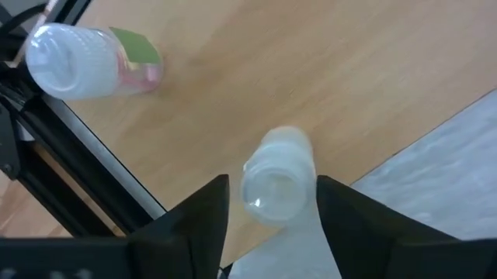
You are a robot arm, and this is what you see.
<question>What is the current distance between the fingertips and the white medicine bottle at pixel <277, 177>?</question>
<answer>Distance is 0.5 centimetres.</answer>
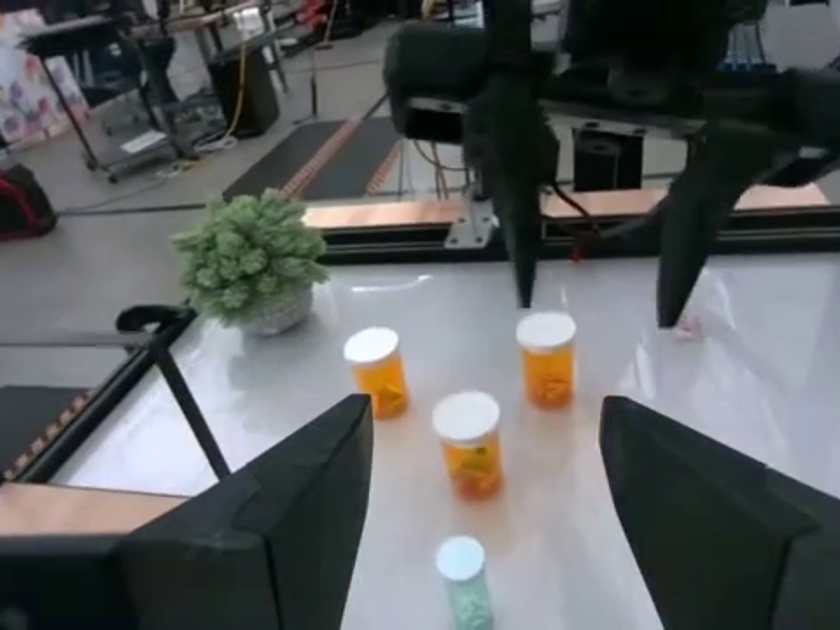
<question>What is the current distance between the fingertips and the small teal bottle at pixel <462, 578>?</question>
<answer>Distance is 23.1 centimetres.</answer>
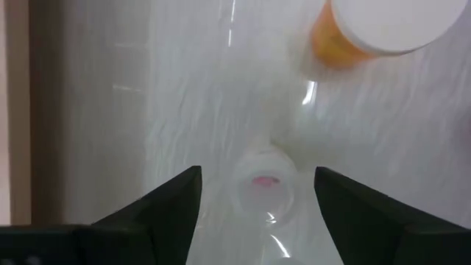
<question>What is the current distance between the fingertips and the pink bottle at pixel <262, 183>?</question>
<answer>Distance is 7.9 centimetres.</answer>
